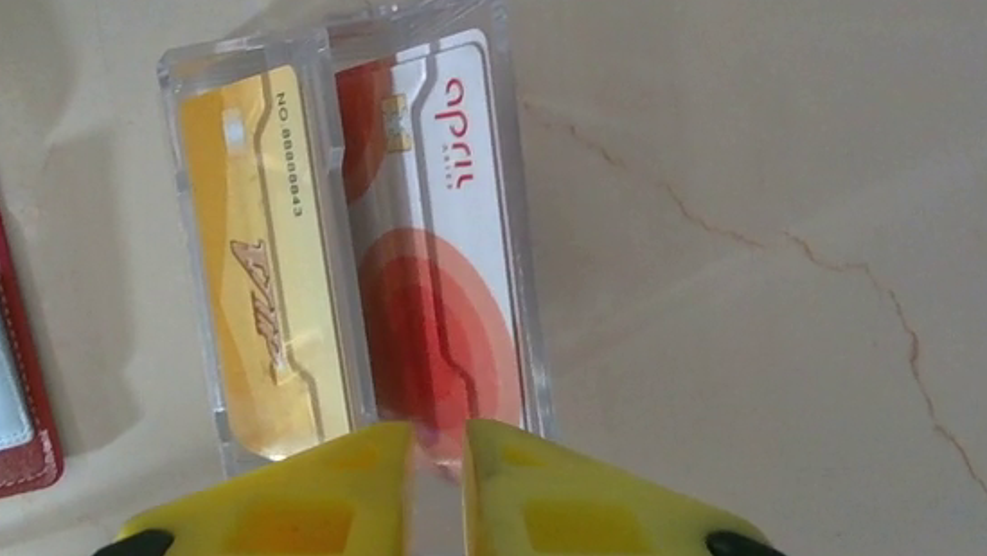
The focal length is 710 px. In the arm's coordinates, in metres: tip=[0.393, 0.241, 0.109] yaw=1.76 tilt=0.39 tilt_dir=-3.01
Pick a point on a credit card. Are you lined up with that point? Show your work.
Credit card: pixel (434, 260)
Going straight down, the gripper lands at: (433, 360)
Error right in the picture: about 0.001 m
Error up in the picture: about 0.019 m
Picture right, in the arm's axes = (cos(yaw), sin(yaw)) = (cos(1.76), sin(1.76)) = (-0.188, 0.982)
Picture up, in the arm's axes = (-sin(yaw), cos(yaw)) = (-0.982, -0.188)
Move = error right * picture right + error up * picture up = 0.001 * (-0.188, 0.982) + 0.019 * (-0.982, -0.188) = (-0.019, -0.003) m
Target = tip + move = (0.393, 0.241) + (-0.019, -0.003) = (0.374, 0.238) m
Length of the move = sqrt((-0.019)^2 + (-0.003)^2) = 0.019 m
Lined up (within 0.02 m)? 0.019 < 0.02, so yes
